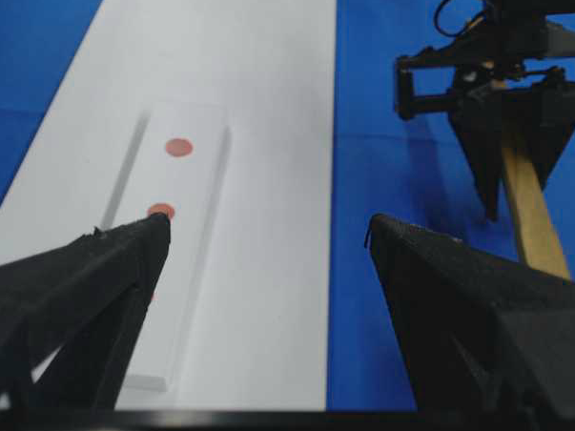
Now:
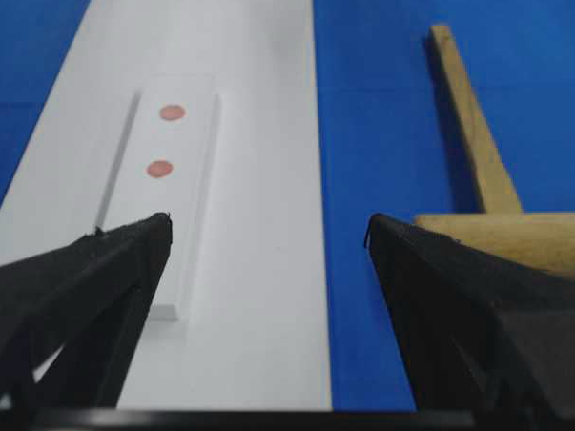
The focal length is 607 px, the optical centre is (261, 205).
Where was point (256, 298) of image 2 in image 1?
[251, 371]
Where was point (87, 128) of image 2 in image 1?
[86, 150]
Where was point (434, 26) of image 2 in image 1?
hidden
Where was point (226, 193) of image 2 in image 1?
[228, 242]
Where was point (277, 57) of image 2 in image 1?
[293, 88]
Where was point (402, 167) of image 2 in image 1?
hidden
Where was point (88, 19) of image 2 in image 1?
[97, 21]
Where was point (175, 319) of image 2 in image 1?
[164, 390]
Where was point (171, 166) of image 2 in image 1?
[172, 210]
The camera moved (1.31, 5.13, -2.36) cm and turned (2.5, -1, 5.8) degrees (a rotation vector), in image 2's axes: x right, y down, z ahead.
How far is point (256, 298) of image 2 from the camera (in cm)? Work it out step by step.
Same point in image 1: (251, 371)
Lens distortion: small
Corrected for the turn = (251, 371) rotated by (-2.5, 1, -5.8) degrees = (280, 399)
Disparity in y = 399 - 298 = 101 px
Pixels from centre = 399 - 205 = 194 px
Depth = (focal length * move down - pixels from centre * move ahead) / disparity = (607 * 5.13 - 194 * (-2.36)) / 101 = (3113.91 - (-457.84)) / 101 = 3571.75 / 101 = 35.4 cm
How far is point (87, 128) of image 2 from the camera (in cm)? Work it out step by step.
Same point in image 1: (86, 150)
Lens distortion: small
Corrected for the turn = (86, 150) rotated by (-2.5, 1, -5.8) degrees = (95, 194)
Disparity in y = 194 - 128 = 66 px
Pixels from centre = 194 - 205 = -11 px
Depth = (focal length * move down - pixels from centre * move ahead) / disparity = (607 * 5.13 - (-11) * (-2.36)) / 66 = (3113.91 - 25.96) / 66 = 3087.95 / 66 = 46.8 cm
